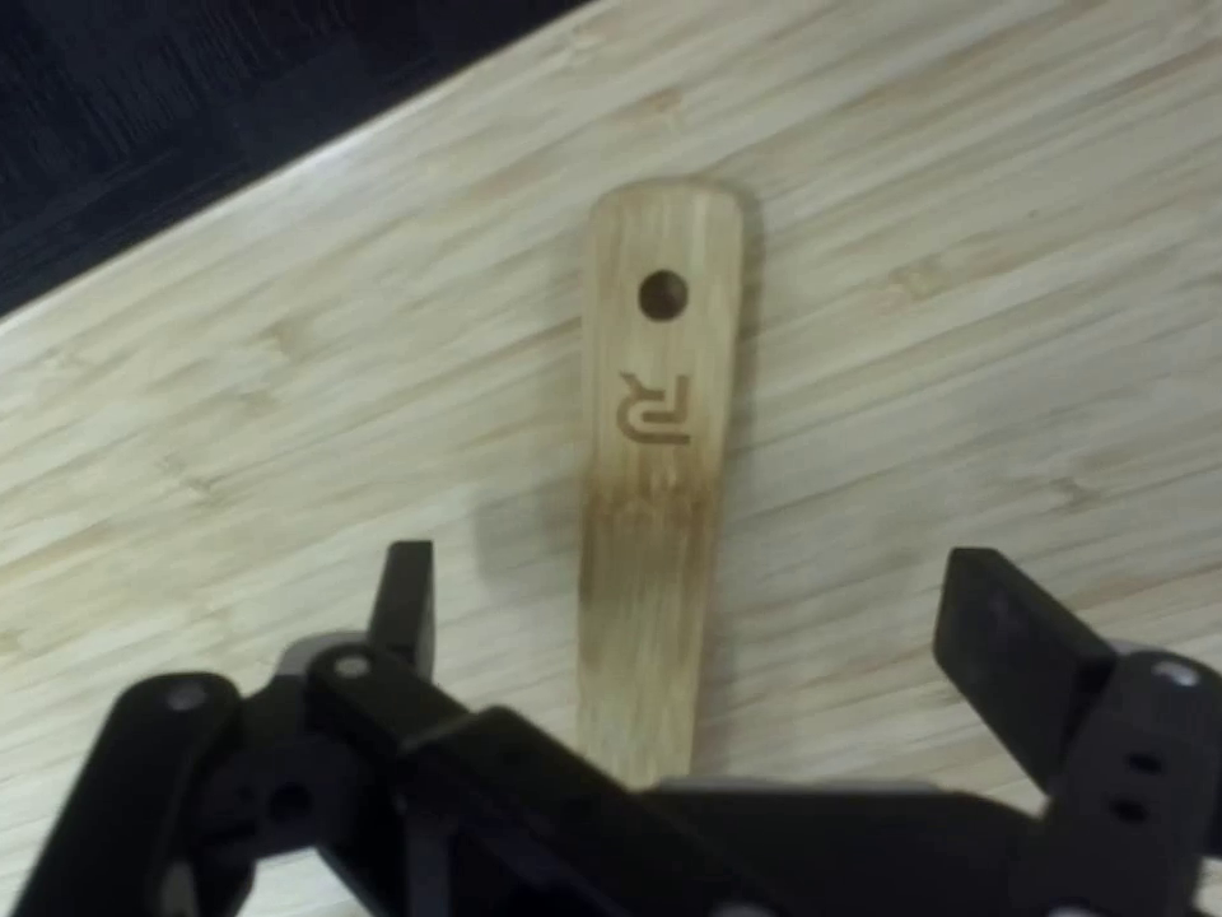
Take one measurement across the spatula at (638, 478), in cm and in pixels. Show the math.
True span ≈ 2.3 cm
Endpoints: (583, 474), (720, 486)
Span in the image = √((720 - 583)² + (486 - 474)²) = 138 px
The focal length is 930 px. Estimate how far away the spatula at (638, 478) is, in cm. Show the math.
Depth = focal length × true span / span in the image = 930 × 2.3 / 138 = 15.5 cm
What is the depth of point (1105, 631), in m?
0.18
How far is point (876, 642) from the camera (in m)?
0.19
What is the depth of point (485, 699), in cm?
20.5
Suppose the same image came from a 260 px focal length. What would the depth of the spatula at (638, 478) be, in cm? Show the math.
Depth = focal length × true span / span in the image = 260 × 2.3 / 138 = 4.3 cm
